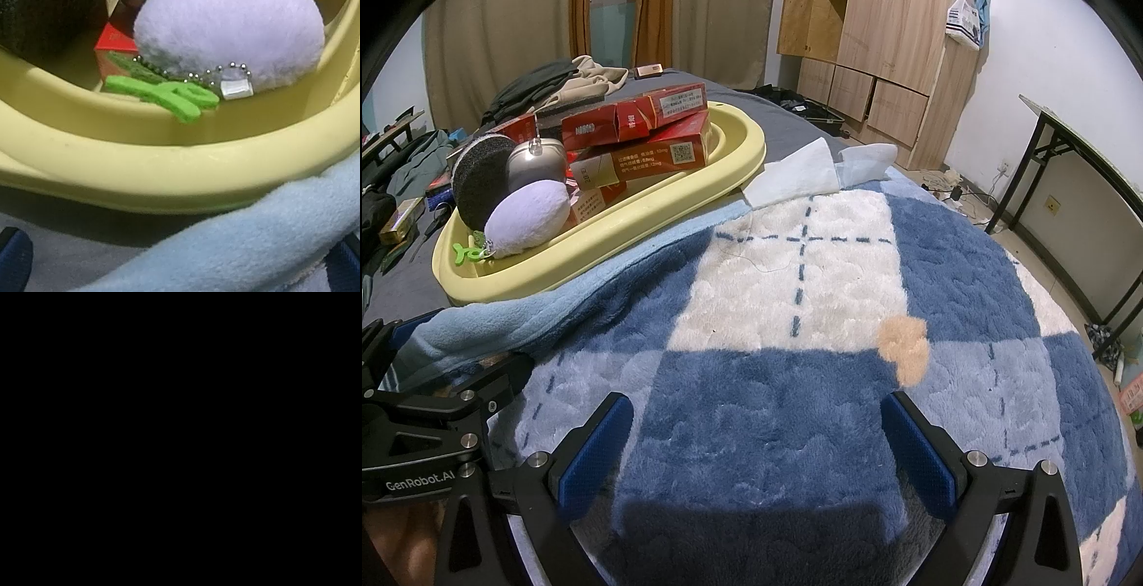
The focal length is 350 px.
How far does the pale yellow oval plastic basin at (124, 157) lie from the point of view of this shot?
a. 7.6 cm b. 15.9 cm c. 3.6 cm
a. 7.6 cm
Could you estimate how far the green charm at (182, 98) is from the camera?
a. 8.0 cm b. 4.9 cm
a. 8.0 cm
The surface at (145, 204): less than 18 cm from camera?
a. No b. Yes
b. Yes
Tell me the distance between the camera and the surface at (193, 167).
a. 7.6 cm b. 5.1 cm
a. 7.6 cm
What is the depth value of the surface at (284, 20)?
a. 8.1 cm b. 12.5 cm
a. 8.1 cm
